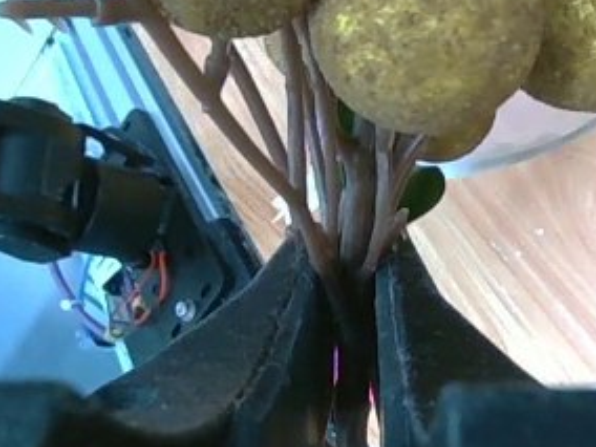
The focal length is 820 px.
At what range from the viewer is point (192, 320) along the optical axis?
1.751ft

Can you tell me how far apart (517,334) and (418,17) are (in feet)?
1.002

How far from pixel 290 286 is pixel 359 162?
0.068 ft

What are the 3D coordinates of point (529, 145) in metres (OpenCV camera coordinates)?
(0.107, -0.035, 0.365)

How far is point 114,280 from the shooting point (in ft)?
2.018

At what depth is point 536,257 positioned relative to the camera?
365mm

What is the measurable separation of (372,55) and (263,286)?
1.59 inches

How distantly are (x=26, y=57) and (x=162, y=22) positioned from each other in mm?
780

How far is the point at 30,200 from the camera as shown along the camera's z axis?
1.595 feet

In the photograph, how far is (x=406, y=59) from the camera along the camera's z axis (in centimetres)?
8.4

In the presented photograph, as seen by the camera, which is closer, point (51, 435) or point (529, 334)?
point (51, 435)

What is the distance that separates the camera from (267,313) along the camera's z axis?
0.336 ft

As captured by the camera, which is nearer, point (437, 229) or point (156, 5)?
point (156, 5)

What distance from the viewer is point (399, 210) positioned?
0.407ft

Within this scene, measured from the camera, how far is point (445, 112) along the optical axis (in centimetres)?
8.8

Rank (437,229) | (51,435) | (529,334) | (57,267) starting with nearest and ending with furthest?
(51,435) < (529,334) < (437,229) < (57,267)

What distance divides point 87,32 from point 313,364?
27.90 inches

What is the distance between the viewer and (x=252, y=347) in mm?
92

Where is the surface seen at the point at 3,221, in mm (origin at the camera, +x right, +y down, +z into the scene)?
(-165, -2, 482)

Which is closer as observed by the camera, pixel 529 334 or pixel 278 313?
pixel 278 313

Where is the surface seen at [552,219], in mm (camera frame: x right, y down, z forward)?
(116, -2, 362)

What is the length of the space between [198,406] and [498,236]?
32.6 centimetres

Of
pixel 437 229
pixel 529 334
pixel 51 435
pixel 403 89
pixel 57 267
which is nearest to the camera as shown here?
pixel 51 435
